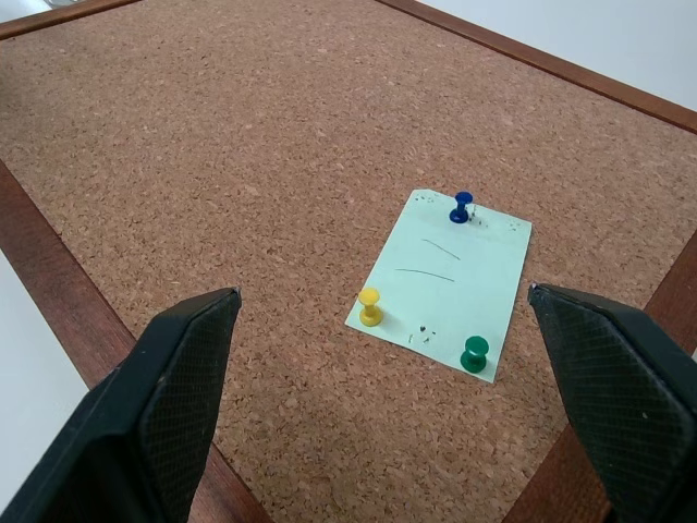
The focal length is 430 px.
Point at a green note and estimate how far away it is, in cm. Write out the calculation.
Position in the image: (443, 281)
Edges: (381, 251), (513, 304)
Size in the image = √((513 - 381)² + (304 - 251)²) = 142 px
Real size ≈ 5.0 cm
Depth = focal length · real size / size in the image = 430 · 5.0 / 142 = 15.1 cm
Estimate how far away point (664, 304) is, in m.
0.15
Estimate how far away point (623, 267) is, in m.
0.16
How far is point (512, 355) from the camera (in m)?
0.14
